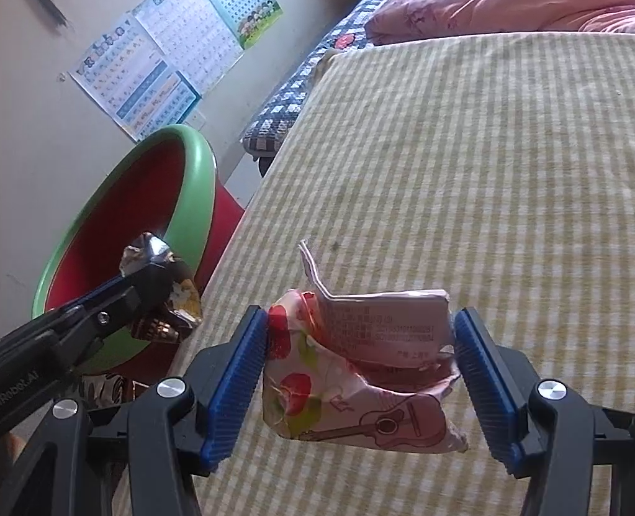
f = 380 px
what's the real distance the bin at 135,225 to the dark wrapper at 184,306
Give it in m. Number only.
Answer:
0.295
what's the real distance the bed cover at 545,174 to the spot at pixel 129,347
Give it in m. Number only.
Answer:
0.283
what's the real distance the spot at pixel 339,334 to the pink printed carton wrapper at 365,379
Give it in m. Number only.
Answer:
0.016
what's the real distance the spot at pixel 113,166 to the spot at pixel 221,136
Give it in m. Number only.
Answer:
0.593
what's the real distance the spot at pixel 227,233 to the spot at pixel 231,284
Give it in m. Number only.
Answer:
0.051
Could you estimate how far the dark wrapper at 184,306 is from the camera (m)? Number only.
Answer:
0.171
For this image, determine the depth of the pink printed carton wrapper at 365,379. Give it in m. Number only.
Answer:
0.103
